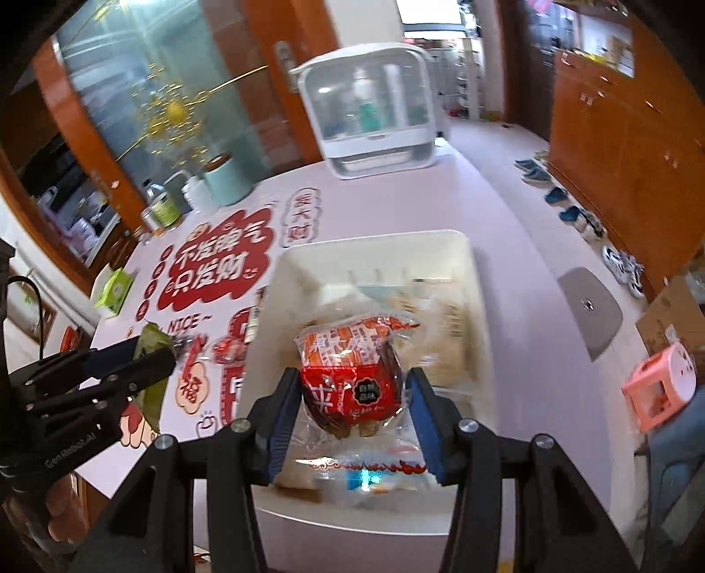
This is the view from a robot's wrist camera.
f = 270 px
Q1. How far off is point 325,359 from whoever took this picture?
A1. 10.9 cm.

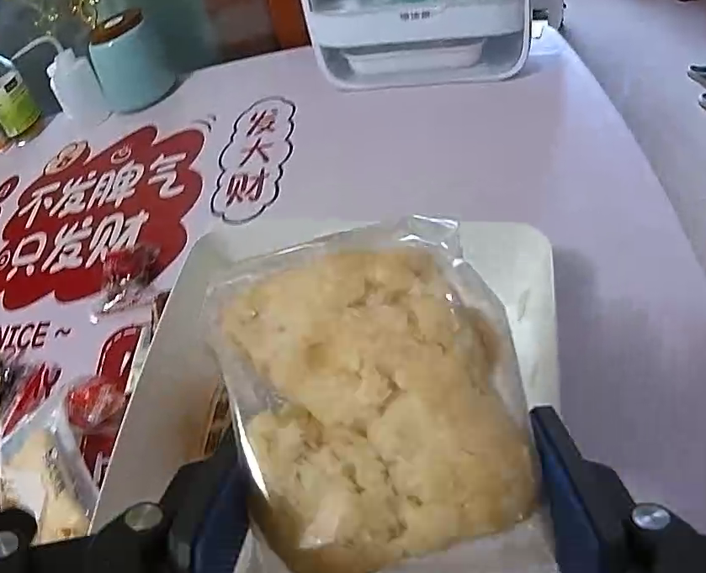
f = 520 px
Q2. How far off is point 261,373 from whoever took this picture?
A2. 10.4 cm.

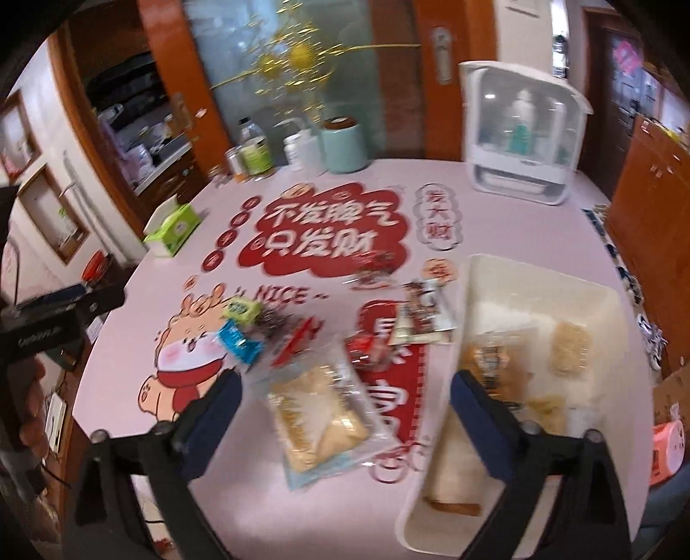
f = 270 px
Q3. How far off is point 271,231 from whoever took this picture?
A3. 52.3 cm.

